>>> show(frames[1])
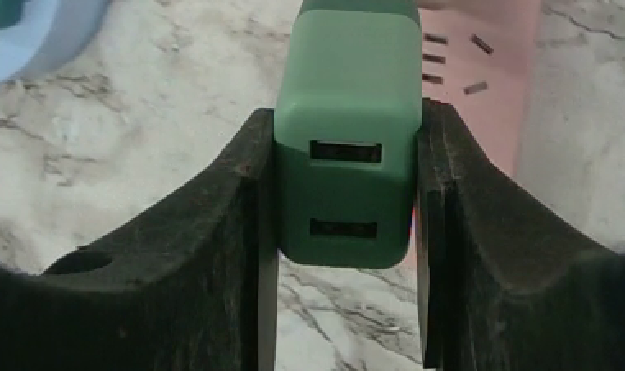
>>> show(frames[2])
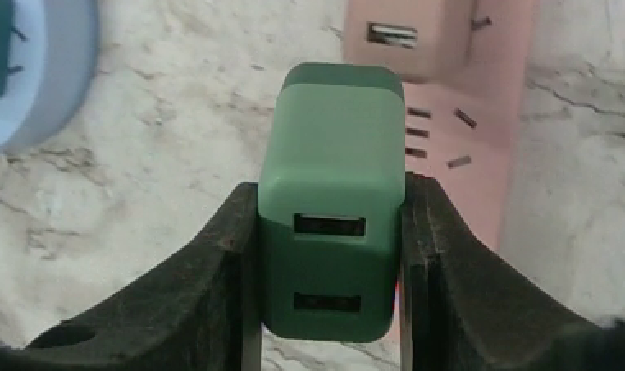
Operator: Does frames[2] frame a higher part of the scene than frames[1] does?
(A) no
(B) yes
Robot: (B)
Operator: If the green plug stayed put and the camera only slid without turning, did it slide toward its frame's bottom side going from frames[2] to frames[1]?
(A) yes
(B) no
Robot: (A)
